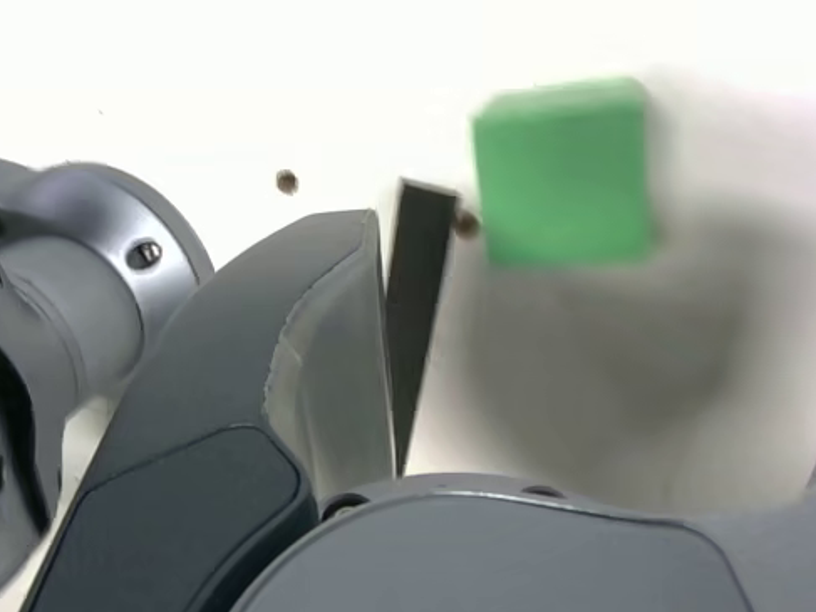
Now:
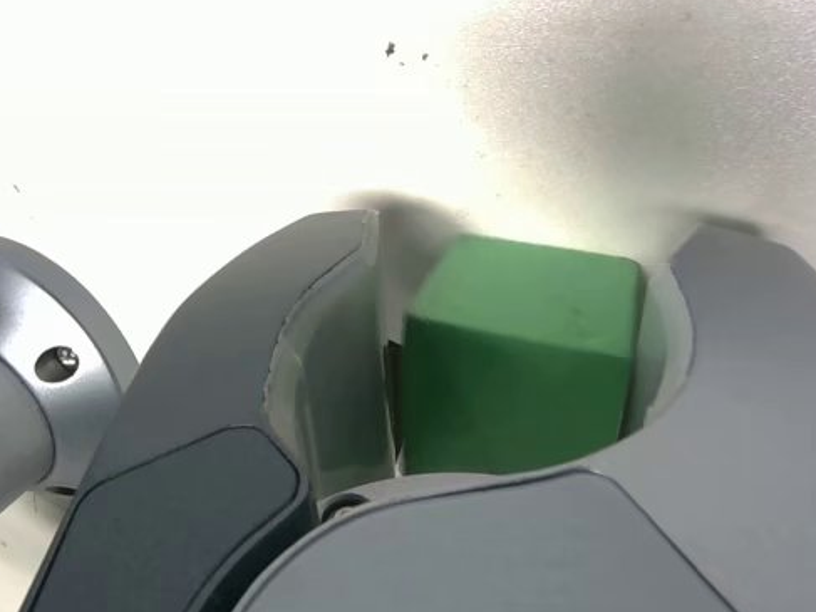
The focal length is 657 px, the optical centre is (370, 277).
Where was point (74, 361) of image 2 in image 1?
[158, 253]
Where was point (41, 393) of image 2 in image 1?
[130, 280]
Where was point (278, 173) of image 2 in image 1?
[328, 61]
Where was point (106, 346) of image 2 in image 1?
[184, 241]
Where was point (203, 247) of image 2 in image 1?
[267, 137]
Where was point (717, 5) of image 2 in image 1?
out of view
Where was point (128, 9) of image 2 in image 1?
out of view
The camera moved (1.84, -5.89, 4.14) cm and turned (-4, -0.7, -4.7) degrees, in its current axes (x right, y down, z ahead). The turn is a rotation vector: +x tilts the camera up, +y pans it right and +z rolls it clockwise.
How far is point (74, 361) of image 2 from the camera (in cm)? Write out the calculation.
Match in image 1: (158, 253)
Lens distortion: small
With the camera's turn undone = (158, 253) rotated by (4, 0.7, 4.7) degrees = (170, 190)
Parallax in y = 190 - 361 = -171 px
Pixels from centre = 190 - 277 = -87 px
Depth = (focal length * move down - pixels from centre * move ahead) / parallax = (657 * (-5.89) - (-87) * 4.14) / (-171) = (-3869.73 - (-360.18)) / (-171) = -3509.55 / (-171) = 20.5 cm
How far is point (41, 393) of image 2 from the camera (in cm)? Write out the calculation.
Match in image 1: (130, 280)
Lens distortion: small
With the camera's turn undone = (130, 280) rotated by (4, 0.7, 4.7) degrees = (141, 215)
Parallax in y = 215 - 393 = -178 px
Pixels from centre = 215 - 277 = -62 px
Depth = (focal length * move down - pixels from centre * move ahead) / parallax = (657 * (-5.89) - (-62) * 4.14) / (-178) = (-3869.73 - (-256.68)) / (-178) = -3613.05 / (-178) = 20.3 cm
